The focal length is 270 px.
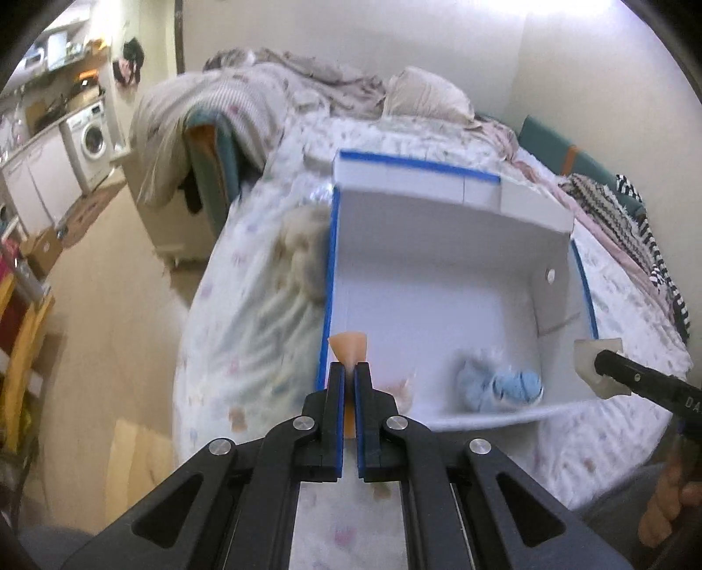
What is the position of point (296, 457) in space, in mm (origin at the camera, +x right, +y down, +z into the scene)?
(-15, 46, 68)

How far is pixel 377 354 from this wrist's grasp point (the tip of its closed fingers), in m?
0.197

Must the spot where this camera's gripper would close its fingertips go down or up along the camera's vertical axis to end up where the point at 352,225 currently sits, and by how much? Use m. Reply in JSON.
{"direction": "up", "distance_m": 0.123}

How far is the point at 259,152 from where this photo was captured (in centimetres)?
50.2

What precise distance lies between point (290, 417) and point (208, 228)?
0.747 metres

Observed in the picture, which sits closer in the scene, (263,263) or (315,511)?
(315,511)

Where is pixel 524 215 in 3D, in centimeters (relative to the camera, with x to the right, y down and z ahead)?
(31.9, -15.0, 39.6)

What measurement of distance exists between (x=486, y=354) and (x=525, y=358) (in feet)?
0.314

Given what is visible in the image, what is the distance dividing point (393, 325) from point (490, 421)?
0.570 feet

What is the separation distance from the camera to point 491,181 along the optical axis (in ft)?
1.531

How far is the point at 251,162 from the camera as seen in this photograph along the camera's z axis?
0.532 metres

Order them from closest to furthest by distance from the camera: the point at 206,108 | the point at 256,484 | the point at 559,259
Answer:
the point at 256,484
the point at 559,259
the point at 206,108

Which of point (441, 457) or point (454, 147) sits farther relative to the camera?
point (454, 147)

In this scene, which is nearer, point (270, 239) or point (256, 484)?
point (256, 484)

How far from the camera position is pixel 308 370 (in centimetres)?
30.8

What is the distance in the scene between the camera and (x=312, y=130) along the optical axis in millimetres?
796

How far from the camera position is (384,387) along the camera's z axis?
0.294 metres

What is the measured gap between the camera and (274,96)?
0.639 meters

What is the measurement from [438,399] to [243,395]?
231 mm

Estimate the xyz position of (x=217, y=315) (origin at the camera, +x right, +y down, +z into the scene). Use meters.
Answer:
(-0.177, 0.022, 0.337)

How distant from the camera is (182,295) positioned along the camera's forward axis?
3.038 ft

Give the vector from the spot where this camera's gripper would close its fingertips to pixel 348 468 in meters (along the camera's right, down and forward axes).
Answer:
(0.001, 0.144, 0.114)

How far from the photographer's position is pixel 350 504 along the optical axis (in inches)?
8.63

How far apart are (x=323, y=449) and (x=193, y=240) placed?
0.985 meters

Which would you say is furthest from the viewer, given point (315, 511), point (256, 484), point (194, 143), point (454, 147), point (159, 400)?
point (454, 147)

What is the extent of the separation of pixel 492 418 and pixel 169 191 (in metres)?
0.735

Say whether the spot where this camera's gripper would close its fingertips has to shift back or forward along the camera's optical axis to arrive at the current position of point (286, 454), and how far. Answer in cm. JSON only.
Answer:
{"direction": "back", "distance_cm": 6.6}
